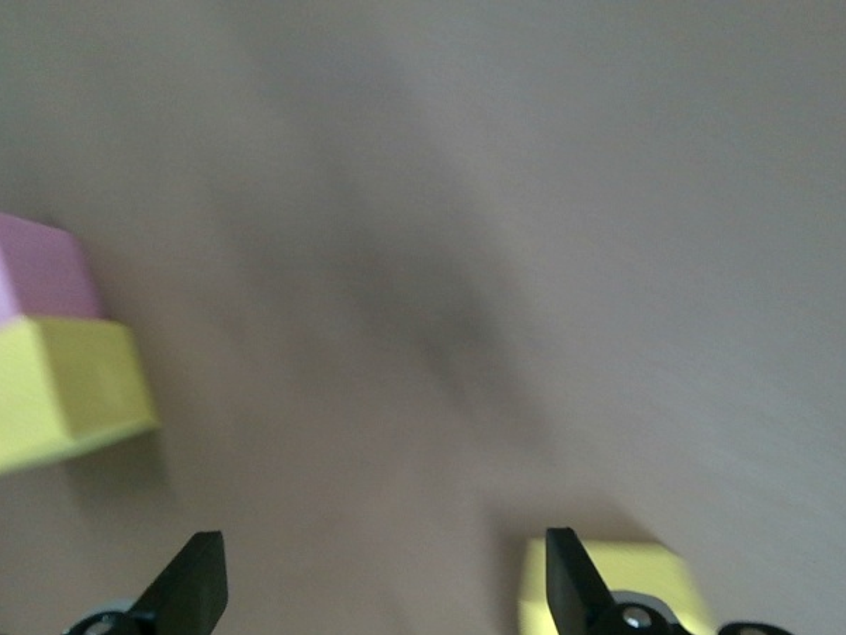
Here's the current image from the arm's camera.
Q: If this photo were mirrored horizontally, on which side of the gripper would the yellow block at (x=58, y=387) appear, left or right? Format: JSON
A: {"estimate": "right"}
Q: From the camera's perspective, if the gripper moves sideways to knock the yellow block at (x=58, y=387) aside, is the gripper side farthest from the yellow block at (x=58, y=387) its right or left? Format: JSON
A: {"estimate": "right"}
